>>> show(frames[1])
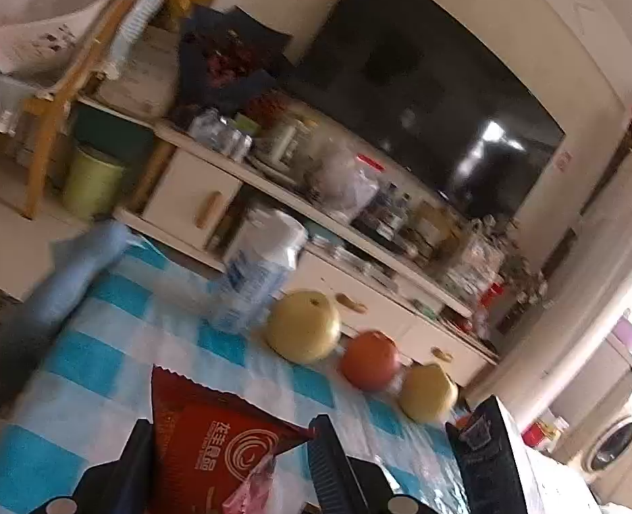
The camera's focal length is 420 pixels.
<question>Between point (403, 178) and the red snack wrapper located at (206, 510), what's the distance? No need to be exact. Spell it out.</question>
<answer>One hundred seventy-seven centimetres.</answer>
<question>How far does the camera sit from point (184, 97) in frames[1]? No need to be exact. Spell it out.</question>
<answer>One hundred thirty-four centimetres.</answer>
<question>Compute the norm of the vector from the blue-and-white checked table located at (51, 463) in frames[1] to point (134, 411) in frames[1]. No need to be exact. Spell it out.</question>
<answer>Eight centimetres.</answer>
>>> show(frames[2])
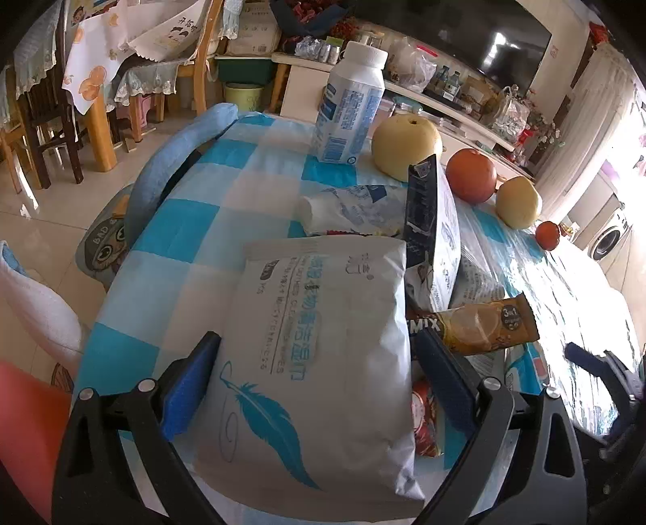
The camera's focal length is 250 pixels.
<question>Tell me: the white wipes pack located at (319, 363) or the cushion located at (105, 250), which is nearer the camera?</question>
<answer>The white wipes pack.</answer>
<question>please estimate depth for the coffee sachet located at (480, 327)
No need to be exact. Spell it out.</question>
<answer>Eleven centimetres.</answer>
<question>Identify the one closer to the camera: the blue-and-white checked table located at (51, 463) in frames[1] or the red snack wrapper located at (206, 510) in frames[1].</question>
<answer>The red snack wrapper.</answer>
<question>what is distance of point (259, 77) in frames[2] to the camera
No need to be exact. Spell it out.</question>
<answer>Ninety-seven centimetres.</answer>
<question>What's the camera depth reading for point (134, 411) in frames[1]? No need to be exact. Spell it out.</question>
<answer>Twenty-six centimetres.</answer>
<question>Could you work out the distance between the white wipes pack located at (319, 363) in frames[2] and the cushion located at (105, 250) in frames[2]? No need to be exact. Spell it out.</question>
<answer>Forty-five centimetres.</answer>
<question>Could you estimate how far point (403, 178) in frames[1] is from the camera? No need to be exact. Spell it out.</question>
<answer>One hundred seventy-six centimetres.</answer>
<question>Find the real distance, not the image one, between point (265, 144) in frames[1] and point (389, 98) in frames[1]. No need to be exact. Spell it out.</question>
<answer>Fifty-seven centimetres.</answer>
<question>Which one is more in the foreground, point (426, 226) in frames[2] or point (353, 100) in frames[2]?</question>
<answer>Point (426, 226) in frames[2].</answer>
